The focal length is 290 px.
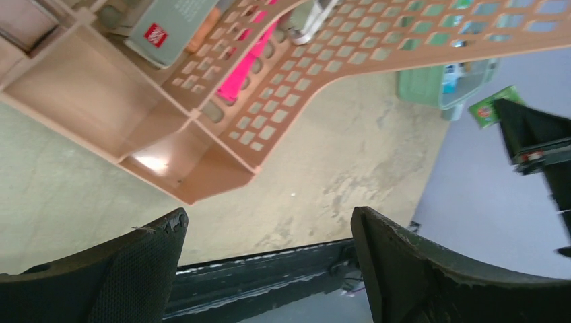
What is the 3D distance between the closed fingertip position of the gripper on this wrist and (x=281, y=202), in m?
0.286

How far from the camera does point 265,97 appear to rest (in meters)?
0.311

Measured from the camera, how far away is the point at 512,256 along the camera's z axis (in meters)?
0.704

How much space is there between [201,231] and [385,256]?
28.3cm

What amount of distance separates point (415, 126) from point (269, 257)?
0.436 metres

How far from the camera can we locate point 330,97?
1.399ft

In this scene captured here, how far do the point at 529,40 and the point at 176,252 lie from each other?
9.83 inches

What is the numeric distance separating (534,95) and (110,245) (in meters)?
0.920

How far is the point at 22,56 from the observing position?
16.1 cm

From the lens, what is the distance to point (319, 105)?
417 millimetres

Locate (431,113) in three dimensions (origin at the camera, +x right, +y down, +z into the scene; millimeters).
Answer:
(333, -120, 678)

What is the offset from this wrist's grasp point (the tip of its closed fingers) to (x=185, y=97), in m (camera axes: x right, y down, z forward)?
(-0.073, -0.077, 0.075)

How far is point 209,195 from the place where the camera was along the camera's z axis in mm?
278

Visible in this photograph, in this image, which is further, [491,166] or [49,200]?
[491,166]

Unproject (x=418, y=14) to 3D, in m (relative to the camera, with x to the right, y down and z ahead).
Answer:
(0.115, -0.134, 0.256)

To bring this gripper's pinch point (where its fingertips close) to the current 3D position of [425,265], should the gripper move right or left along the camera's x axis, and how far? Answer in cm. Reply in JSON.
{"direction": "right", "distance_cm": 4.7}

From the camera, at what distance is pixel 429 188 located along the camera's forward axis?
855 millimetres

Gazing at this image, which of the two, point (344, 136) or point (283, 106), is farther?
point (344, 136)

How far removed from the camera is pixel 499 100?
38.3 centimetres

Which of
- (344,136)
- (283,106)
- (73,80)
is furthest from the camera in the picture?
(344,136)

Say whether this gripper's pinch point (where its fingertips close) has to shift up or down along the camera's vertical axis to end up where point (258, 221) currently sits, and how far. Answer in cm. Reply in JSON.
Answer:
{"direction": "down", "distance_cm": 5.6}

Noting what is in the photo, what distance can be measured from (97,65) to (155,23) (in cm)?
5.6

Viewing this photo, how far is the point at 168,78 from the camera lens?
0.263 metres

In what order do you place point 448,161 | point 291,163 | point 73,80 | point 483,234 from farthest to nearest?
point 448,161, point 483,234, point 291,163, point 73,80

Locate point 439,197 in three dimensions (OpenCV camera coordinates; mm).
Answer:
(433, 96, 834)

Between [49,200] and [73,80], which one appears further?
[49,200]

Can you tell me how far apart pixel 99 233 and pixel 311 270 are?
14.79 inches
